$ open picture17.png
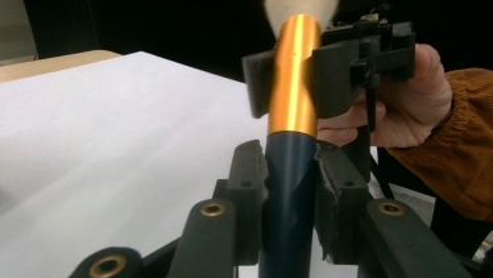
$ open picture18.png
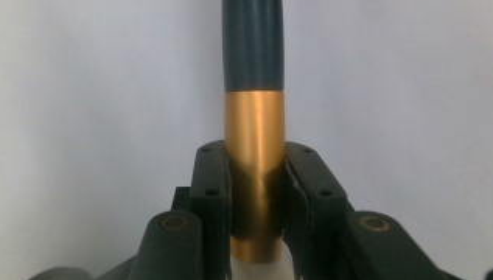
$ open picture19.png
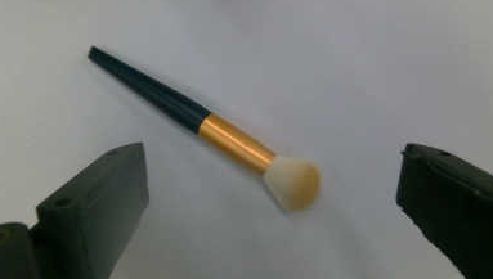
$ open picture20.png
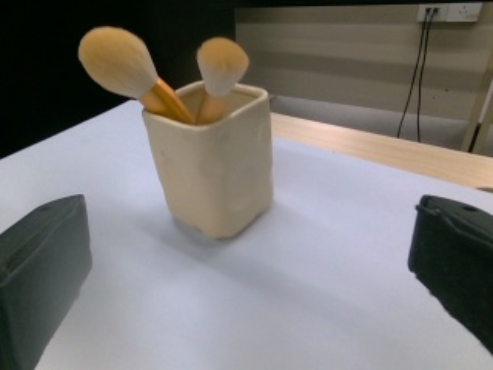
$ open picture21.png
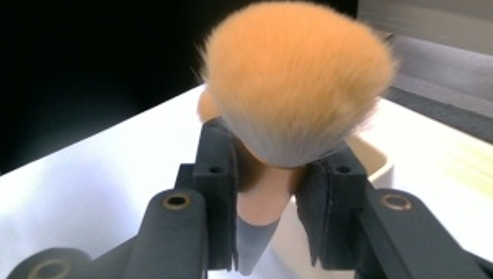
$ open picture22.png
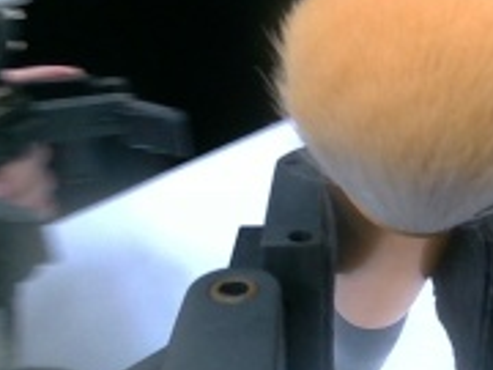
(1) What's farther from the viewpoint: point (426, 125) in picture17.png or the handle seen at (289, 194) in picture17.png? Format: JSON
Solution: {"estimate": "point (426, 125) in picture17.png"}
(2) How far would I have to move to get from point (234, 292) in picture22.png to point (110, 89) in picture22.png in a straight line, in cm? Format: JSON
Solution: {"estimate_cm": 29.2}
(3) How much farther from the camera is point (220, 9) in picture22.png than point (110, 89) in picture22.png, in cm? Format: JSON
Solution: {"estimate_cm": 72.5}
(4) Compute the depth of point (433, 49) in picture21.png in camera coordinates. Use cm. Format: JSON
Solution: {"estimate_cm": 167.7}
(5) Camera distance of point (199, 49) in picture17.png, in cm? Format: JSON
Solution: {"estimate_cm": 107.0}
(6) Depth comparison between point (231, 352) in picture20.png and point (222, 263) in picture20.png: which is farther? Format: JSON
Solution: {"estimate": "point (222, 263) in picture20.png"}
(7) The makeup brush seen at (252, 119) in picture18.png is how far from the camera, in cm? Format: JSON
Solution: {"estimate_cm": 7.8}
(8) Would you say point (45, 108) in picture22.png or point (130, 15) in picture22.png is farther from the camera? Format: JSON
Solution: {"estimate": "point (130, 15) in picture22.png"}
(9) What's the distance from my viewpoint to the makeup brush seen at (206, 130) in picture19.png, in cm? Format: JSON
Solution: {"estimate_cm": 16.4}
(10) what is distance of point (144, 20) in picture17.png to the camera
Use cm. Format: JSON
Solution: {"estimate_cm": 113.6}
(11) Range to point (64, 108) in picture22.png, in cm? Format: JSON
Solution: {"estimate_cm": 32.5}
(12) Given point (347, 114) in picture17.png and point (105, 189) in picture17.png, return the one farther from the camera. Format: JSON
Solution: {"estimate": "point (105, 189) in picture17.png"}
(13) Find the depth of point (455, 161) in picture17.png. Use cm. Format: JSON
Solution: {"estimate_cm": 23.0}
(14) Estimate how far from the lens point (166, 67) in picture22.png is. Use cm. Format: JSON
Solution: {"estimate_cm": 109.0}
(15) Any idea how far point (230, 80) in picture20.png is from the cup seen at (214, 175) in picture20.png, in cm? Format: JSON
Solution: {"estimate_cm": 7.3}
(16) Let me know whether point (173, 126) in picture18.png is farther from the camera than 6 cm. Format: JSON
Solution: {"estimate": true}
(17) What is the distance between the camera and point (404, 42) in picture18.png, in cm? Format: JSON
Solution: {"estimate_cm": 15.5}
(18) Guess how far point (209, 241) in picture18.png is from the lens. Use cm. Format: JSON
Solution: {"estimate_cm": 7.2}
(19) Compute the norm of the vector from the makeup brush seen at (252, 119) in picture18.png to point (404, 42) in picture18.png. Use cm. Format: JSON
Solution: {"estimate_cm": 11.0}
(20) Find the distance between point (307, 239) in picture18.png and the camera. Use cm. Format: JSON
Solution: {"estimate_cm": 7.5}
